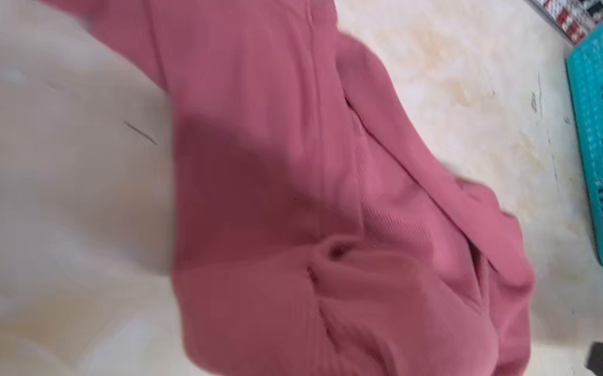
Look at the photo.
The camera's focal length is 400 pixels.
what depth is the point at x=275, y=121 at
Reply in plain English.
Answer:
The estimated depth of the point at x=275, y=121 from the camera is 226 mm.
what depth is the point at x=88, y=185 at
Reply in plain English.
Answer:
The estimated depth of the point at x=88, y=185 from the camera is 190 mm.
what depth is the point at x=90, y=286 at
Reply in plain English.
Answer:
The estimated depth of the point at x=90, y=286 from the camera is 183 mm.
